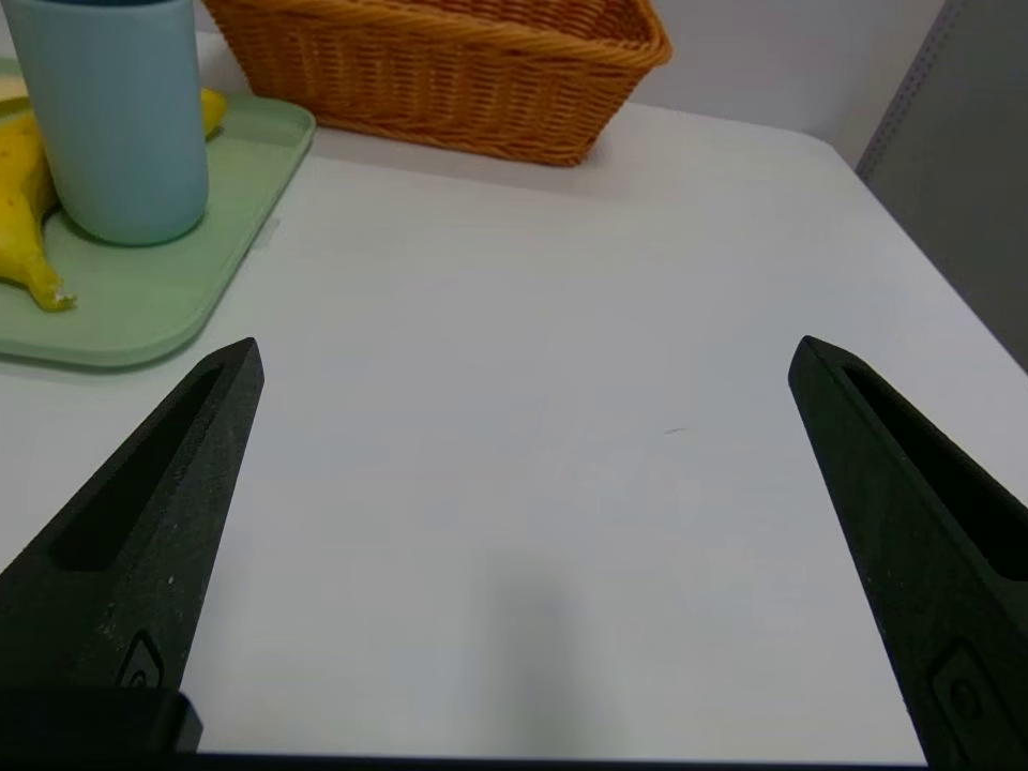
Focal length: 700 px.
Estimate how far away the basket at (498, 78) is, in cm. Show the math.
Physical size ~ 24.4 cm
Opposite edges: (250, 82), (637, 82)
Size in pixels = 637 - 250 = 387 px
Depth = focal length * physical size / size in pixels = 700 * 24.4 / 387 = 44.1 cm
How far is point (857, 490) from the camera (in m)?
0.098
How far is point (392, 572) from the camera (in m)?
0.218
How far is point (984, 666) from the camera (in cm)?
7.1
